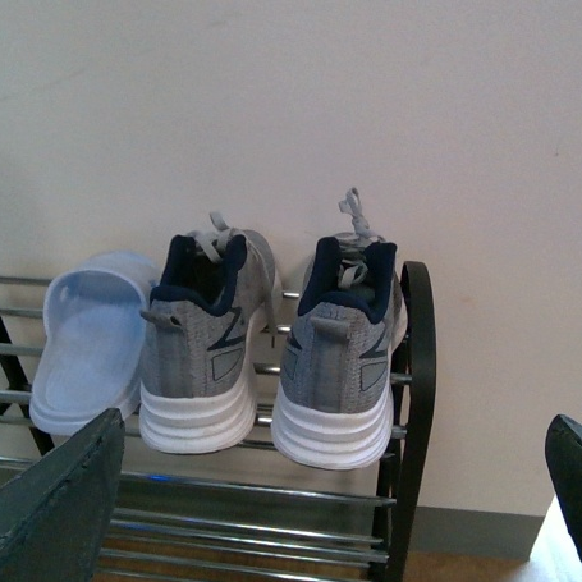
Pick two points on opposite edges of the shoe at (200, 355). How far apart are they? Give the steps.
Real size ≈ 18.7 cm
Edges: (179, 453), (228, 227)
Size in the image = √((228 − 179)² + (453 − 227)²) = 231 px
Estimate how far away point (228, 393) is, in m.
0.363
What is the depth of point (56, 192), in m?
0.554
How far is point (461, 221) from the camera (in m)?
0.525
